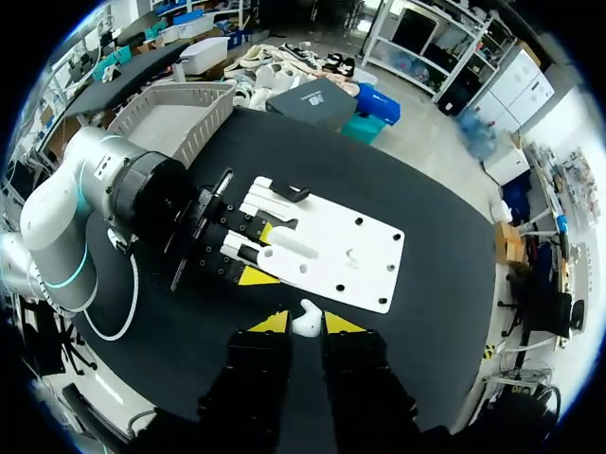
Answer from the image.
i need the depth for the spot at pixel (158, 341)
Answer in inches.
about 9.6 inches
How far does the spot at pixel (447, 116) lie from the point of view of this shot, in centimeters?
about 191.8 centimeters
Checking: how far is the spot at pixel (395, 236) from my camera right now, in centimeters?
about 34.3 centimeters
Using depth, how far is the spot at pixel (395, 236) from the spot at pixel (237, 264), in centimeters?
about 28.4 centimeters
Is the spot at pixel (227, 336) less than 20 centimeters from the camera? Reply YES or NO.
NO
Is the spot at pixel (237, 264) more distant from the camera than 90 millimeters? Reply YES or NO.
YES
